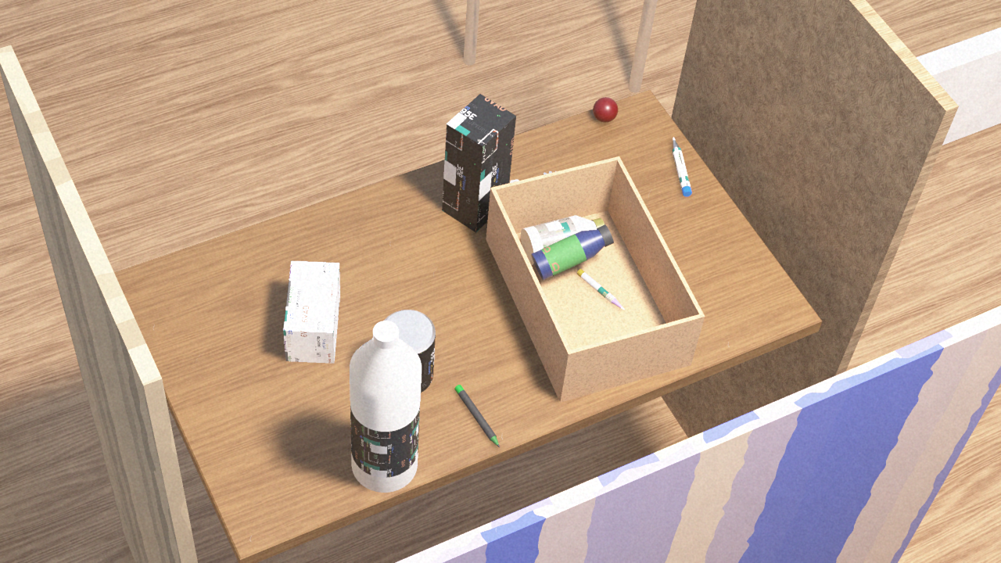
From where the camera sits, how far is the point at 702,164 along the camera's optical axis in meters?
2.504

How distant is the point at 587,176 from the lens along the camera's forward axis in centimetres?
234.5

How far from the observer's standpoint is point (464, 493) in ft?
9.841

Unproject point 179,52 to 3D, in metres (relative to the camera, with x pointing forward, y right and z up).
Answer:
(3.622, -0.723, 0.515)

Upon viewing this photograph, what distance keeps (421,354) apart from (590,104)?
1579mm

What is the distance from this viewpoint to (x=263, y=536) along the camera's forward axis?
6.815ft

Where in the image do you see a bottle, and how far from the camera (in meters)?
(385, 410), 1.963 meters

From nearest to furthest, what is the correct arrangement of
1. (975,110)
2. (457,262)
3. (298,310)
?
(298,310), (457,262), (975,110)

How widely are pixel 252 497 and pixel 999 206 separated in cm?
203.2

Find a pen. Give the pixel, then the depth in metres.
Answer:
(598, 288), 2.334 metres

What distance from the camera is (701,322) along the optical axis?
219.1 centimetres

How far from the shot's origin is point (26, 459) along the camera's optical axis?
2.984 m

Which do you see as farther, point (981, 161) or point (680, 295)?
point (981, 161)

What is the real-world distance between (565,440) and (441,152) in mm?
761

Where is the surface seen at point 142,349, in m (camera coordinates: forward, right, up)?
(1.675, -0.373, -0.070)

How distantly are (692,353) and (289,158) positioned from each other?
1452 millimetres

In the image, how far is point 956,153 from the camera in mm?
3587

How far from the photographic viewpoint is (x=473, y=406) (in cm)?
220.2

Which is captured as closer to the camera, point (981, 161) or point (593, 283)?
point (593, 283)
